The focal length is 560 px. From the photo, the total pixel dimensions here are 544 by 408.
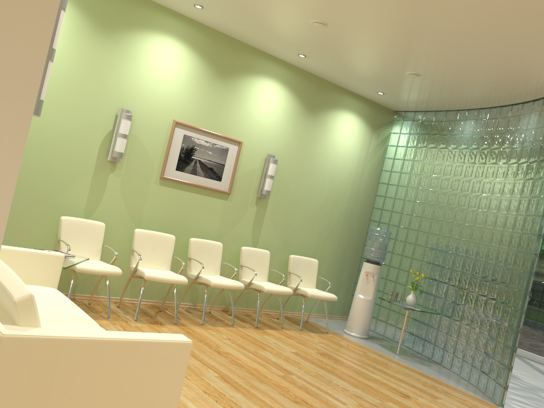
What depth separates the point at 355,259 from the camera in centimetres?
870

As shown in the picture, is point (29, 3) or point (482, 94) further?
point (482, 94)

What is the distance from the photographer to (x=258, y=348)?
5.81 m

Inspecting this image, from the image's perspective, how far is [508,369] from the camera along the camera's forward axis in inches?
225

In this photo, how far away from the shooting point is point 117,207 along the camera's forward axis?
6.26m

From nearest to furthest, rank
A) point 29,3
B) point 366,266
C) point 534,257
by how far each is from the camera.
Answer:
point 29,3, point 534,257, point 366,266

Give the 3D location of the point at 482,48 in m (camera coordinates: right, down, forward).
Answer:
(1.97, -1.45, 5.24)

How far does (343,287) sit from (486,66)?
13.5 feet

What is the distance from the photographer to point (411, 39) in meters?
5.44

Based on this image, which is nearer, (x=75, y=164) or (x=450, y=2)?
(x=450, y=2)

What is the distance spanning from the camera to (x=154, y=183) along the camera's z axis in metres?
6.49

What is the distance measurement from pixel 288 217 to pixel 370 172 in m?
1.69

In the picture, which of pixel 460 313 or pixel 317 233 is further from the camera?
pixel 317 233

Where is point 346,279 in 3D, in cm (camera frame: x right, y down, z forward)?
(114, 116, 864)

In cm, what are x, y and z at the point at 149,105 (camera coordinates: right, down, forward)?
(-137, -111, 632)

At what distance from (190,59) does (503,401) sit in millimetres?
5031

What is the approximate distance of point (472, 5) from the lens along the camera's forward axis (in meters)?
4.38

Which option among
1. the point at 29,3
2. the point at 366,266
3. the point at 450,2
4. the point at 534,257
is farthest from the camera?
the point at 366,266

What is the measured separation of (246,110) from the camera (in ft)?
23.3

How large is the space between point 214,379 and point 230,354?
2.74ft

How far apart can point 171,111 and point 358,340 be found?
3784 mm

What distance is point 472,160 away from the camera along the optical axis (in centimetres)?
734

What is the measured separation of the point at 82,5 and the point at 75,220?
7.19 feet
